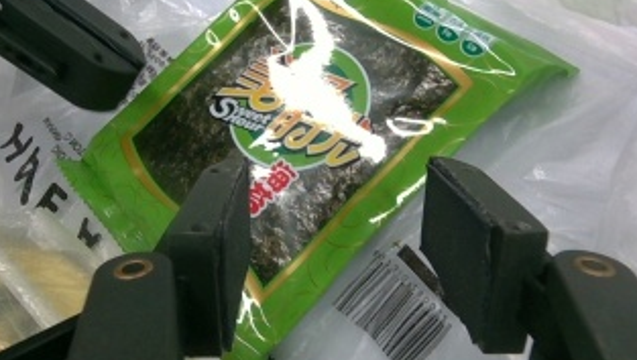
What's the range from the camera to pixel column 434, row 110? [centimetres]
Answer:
13.9
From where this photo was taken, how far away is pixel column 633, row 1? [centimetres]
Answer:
15.9
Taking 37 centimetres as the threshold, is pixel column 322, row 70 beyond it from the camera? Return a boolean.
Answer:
False
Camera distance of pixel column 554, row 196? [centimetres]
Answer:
13.8
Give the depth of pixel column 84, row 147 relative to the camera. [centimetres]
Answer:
18.2
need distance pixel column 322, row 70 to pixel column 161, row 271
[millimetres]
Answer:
106
